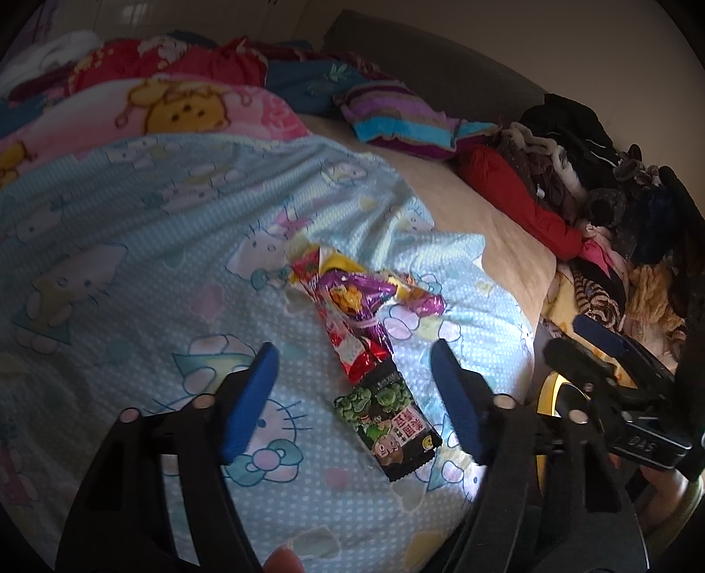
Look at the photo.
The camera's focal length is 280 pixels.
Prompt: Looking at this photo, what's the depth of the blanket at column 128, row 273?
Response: 17.4 cm

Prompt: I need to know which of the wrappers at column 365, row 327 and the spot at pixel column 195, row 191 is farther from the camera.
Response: The spot at pixel column 195, row 191

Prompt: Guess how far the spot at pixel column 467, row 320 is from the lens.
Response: 30.1 cm

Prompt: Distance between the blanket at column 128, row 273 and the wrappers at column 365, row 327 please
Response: 20.2 cm

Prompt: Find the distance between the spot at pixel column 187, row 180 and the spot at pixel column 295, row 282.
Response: 21.0 cm

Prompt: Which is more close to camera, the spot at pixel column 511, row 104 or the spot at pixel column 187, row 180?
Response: The spot at pixel column 187, row 180

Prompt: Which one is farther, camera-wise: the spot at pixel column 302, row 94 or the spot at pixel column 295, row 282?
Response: The spot at pixel column 302, row 94

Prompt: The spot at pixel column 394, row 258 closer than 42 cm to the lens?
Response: Yes

